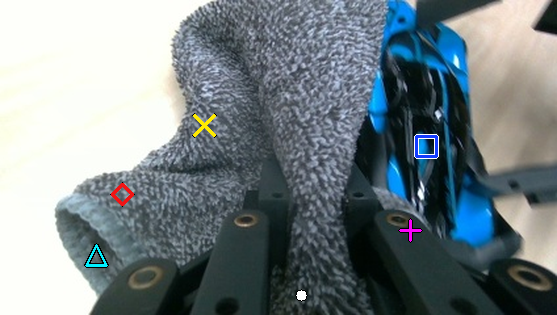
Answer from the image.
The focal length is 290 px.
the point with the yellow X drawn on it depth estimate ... 9.8 centimeters.
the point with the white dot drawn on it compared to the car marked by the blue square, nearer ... The point with the white dot drawn on it.
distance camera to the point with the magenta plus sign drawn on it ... 6.3 centimeters.
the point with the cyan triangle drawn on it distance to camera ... 8.6 centimeters.
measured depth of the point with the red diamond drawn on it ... 8.3 centimeters.
